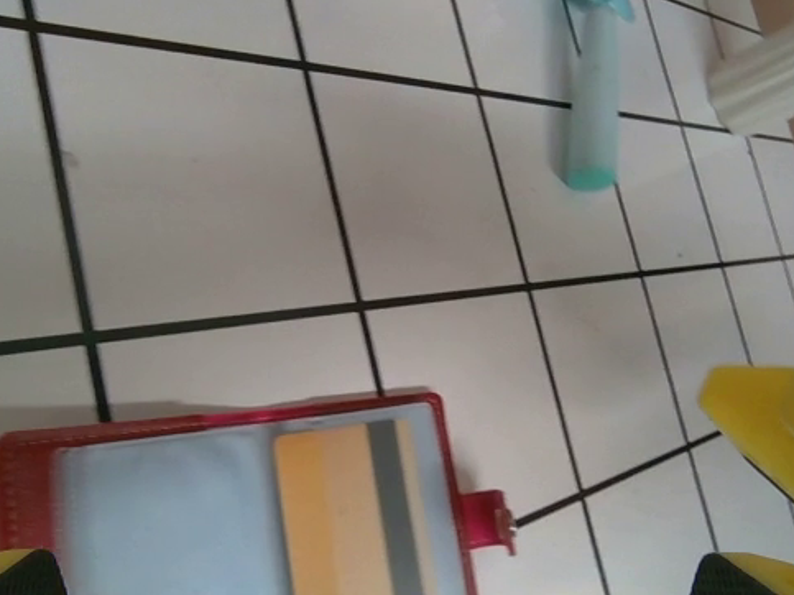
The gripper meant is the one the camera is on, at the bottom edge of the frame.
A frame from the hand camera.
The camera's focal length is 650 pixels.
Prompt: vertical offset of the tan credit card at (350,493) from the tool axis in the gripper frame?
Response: Down by 0.069 meters.

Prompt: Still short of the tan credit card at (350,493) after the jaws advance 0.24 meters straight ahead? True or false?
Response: False.

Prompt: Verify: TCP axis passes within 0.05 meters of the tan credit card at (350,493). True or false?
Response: False.

